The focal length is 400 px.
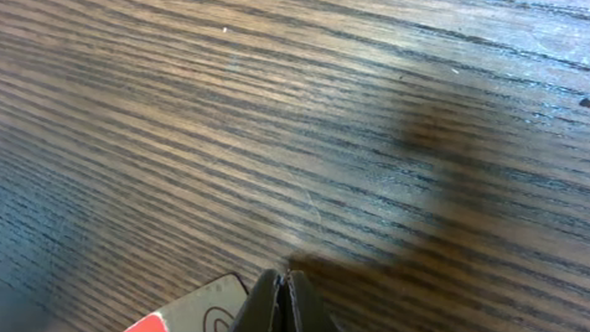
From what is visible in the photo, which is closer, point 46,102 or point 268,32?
point 268,32

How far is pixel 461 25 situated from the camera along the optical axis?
0.291 feet

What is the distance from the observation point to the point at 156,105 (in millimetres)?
118

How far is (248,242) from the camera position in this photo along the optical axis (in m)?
0.110

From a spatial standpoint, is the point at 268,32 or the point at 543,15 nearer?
the point at 543,15

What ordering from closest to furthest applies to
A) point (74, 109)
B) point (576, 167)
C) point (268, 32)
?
point (576, 167) < point (268, 32) < point (74, 109)

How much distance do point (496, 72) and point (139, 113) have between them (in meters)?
0.097

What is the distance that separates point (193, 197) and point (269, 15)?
0.180 ft

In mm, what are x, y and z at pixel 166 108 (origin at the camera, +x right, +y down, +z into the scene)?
(-38, -17, 117)

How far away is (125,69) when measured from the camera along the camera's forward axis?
12.2 cm

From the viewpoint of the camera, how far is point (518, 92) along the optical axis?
8.6 cm

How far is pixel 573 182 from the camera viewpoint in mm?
84

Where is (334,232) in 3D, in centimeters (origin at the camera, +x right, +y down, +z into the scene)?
(1.0, 1.6, 10.2)

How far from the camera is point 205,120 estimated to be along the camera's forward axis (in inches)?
4.44

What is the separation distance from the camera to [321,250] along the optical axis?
0.339ft

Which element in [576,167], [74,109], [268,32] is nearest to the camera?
[576,167]

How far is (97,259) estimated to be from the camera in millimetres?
130

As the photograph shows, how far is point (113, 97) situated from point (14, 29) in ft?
0.178

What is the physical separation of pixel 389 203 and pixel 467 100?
0.095 feet

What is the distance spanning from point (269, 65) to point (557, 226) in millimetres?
75

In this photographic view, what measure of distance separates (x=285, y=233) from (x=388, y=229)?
0.026 metres

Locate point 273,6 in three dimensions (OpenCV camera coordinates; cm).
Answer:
(-0.6, -4.2, 10.4)

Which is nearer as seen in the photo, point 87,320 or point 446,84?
point 446,84
